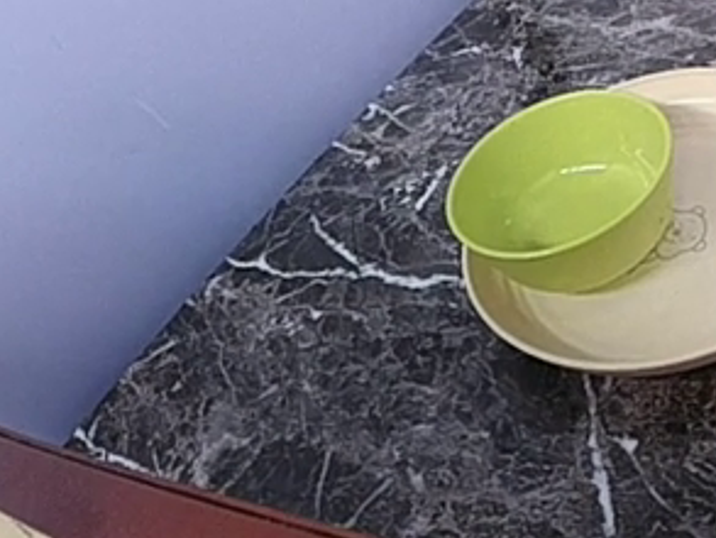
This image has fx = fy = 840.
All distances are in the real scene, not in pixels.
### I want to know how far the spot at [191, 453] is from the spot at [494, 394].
About 18.9 centimeters

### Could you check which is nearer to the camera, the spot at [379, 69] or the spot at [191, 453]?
The spot at [191, 453]

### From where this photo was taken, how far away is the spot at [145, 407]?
About 52.7 centimeters

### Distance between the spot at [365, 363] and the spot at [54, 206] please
About 26.5 centimeters

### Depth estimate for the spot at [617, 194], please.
About 40.2 centimeters

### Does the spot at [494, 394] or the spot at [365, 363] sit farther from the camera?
The spot at [365, 363]

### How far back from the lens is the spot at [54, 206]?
About 56.4 centimeters

